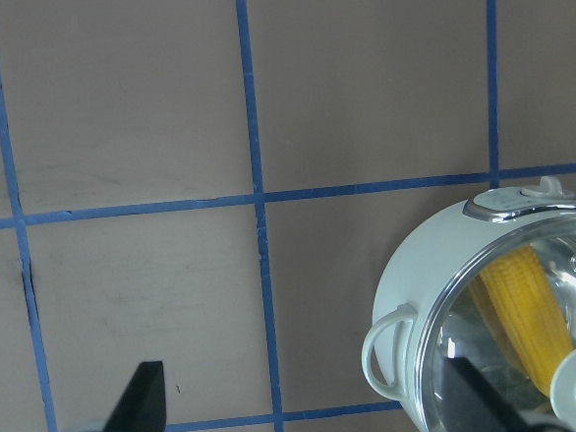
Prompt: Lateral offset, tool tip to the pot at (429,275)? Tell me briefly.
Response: 11.9cm to the right, approximately.

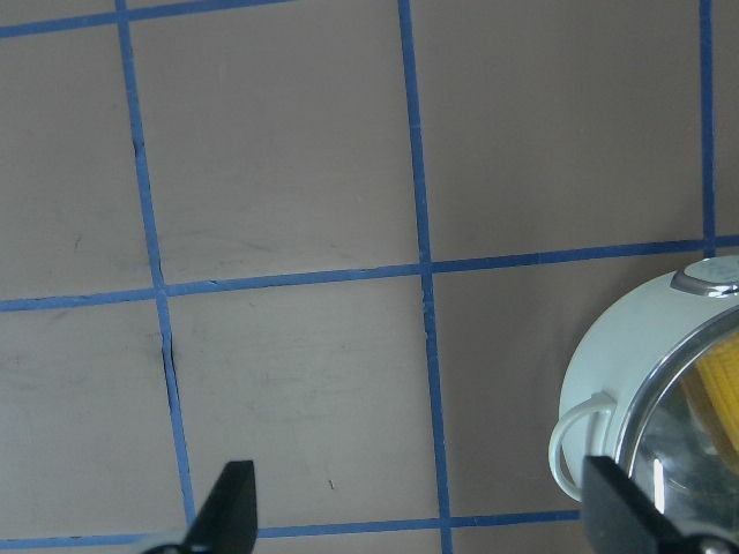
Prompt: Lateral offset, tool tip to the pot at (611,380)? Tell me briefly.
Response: 15.3cm to the right, approximately.

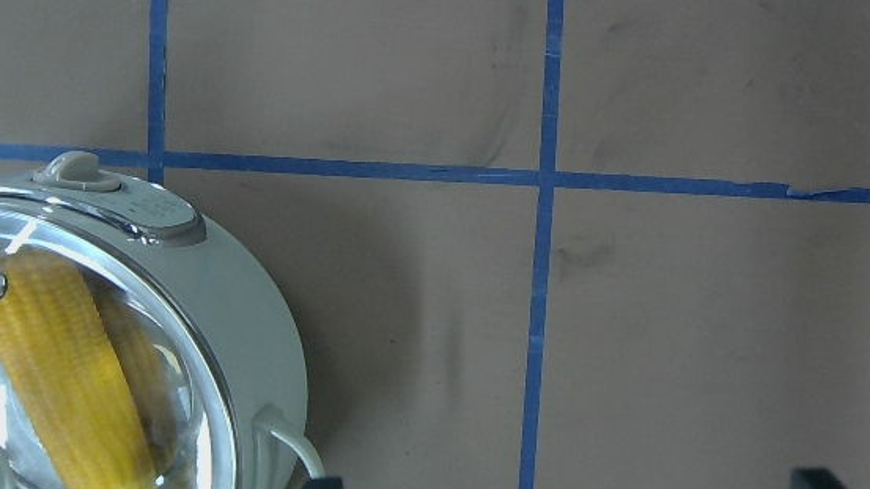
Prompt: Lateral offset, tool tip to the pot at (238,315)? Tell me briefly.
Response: 15.1cm to the left, approximately.

